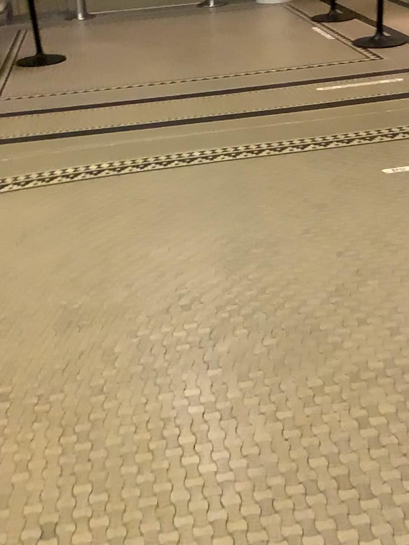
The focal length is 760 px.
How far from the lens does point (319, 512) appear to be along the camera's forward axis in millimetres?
1817

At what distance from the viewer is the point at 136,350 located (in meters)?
2.46

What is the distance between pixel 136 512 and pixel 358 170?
7.63 ft

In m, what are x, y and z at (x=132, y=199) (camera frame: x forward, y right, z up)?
(3.60, -0.34, 0.35)

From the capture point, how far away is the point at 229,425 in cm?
210

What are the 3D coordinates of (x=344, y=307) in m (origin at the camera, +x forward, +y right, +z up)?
(2.61, 0.48, -0.12)

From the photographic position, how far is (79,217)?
345 centimetres

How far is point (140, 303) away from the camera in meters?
2.72

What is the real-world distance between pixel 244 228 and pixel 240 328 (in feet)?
2.57

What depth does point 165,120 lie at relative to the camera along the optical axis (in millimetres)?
4644

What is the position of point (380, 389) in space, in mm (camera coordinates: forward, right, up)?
(2199, 499, -329)

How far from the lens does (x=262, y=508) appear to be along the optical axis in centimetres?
184

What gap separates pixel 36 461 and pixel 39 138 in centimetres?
282

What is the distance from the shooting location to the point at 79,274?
295 cm

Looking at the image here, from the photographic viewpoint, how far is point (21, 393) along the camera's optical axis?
2296mm
